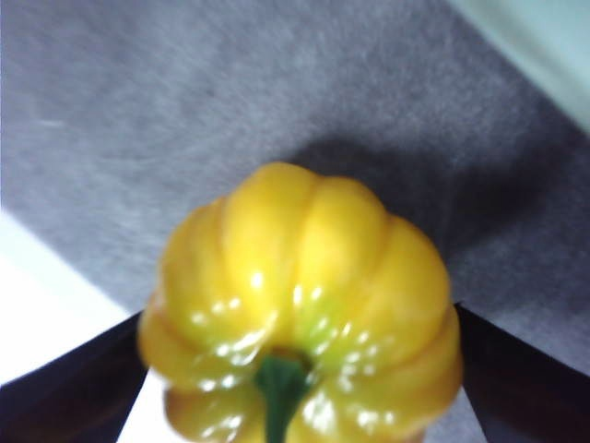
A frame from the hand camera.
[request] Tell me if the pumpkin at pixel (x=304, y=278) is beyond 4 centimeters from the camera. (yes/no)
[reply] yes
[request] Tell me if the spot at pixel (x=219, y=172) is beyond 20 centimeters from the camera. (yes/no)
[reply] no
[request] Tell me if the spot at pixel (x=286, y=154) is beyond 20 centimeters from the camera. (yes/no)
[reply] no
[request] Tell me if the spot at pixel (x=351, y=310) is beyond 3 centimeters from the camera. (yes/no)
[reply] yes
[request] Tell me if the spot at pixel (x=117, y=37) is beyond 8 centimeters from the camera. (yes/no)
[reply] yes
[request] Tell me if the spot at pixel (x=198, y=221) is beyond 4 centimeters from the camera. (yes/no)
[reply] yes
